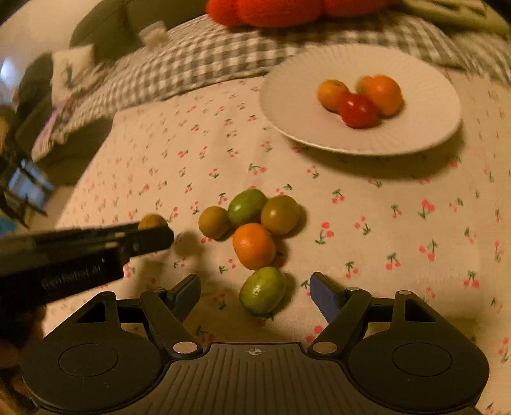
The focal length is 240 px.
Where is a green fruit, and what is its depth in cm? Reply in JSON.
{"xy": [263, 290], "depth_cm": 14.8}
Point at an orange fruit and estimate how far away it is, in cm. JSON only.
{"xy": [253, 246], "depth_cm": 16.1}
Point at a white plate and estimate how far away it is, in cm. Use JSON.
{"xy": [287, 105], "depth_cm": 22.5}
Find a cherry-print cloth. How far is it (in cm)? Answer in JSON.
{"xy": [367, 197], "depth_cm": 17.3}
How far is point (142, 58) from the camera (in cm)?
45.6
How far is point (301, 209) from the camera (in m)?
0.192
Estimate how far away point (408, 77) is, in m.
0.194
